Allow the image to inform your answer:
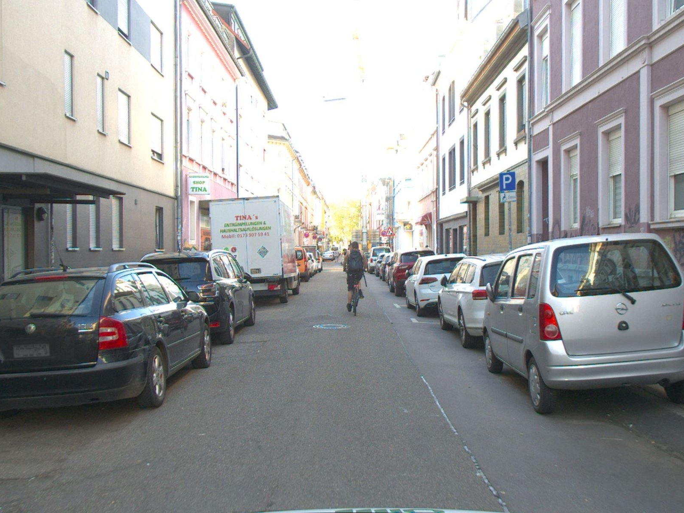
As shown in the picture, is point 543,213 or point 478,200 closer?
point 543,213

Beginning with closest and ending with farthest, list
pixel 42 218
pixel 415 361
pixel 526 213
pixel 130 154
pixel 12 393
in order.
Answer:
1. pixel 12 393
2. pixel 415 361
3. pixel 42 218
4. pixel 130 154
5. pixel 526 213

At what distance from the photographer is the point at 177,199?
25308 mm

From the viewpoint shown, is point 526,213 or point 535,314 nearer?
point 535,314

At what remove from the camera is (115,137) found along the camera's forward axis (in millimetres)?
18758

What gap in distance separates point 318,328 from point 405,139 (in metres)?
62.9

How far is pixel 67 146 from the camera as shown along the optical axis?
15.5 metres

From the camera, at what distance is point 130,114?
20.2m

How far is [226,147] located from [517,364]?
29.7 meters

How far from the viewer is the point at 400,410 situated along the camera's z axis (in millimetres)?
6725

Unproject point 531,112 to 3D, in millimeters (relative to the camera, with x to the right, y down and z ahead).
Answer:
(5800, -4187, 20987)

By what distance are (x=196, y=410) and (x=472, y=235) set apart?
25.4 meters

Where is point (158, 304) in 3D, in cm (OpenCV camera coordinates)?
(-196, 49, 742)

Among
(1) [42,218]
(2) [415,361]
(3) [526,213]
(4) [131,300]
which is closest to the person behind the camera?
(4) [131,300]

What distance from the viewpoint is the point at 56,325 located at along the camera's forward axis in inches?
246

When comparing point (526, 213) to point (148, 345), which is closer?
point (148, 345)

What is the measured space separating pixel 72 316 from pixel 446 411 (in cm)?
360

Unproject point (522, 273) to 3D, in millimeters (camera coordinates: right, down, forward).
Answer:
(2013, 185, 7678)

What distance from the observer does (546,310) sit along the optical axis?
6587 millimetres

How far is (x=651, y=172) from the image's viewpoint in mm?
12754

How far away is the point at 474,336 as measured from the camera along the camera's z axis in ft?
37.7

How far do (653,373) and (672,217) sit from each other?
628 cm

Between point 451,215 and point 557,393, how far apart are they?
3012 centimetres
